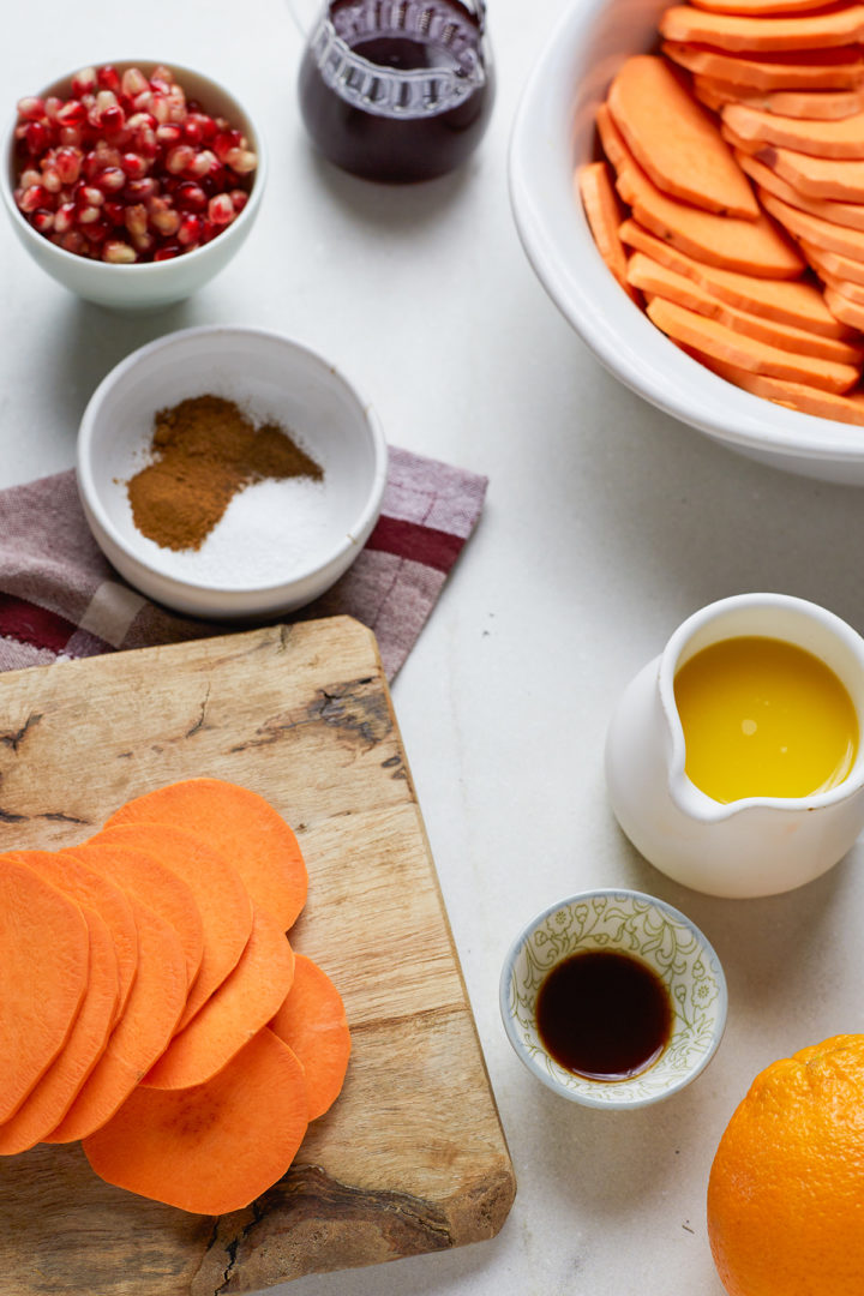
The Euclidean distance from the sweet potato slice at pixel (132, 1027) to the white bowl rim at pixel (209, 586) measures 14 centimeters.
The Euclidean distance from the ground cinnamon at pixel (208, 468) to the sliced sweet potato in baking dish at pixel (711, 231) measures 18 centimeters.
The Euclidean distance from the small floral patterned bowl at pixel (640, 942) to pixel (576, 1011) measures 3 centimeters.
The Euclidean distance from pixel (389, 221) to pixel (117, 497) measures 15 centimeters.
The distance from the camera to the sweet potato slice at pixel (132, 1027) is 54 centimeters.
